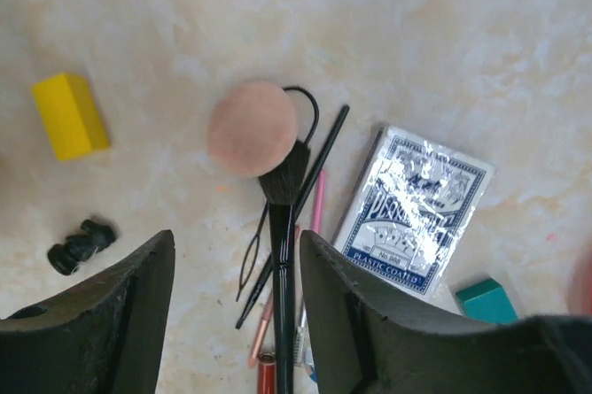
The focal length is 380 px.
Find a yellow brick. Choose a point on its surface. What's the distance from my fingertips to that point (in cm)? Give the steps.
Where the fingertips would meet: pixel (237, 237), depth ≈ 14.9 cm
Yellow brick: pixel (63, 96), depth ≈ 23.3 cm
Forward = object depth − fingertip depth = 23.3 − 14.9 = 8.4 cm
Right of the fingertips ≈ -10.9 cm
Down from the fingertips ≈ -7.4 cm
Total distance = √(forward² + right² + down²) = √(8.4² + (-10.9)² + (-7.4)²) = 15.6 cm
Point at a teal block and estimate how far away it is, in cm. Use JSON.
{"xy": [483, 298], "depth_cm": 23.0}
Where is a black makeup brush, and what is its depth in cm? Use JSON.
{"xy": [282, 181], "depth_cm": 22.8}
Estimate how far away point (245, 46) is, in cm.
24.1
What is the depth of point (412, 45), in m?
0.23
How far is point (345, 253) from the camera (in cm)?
23.1
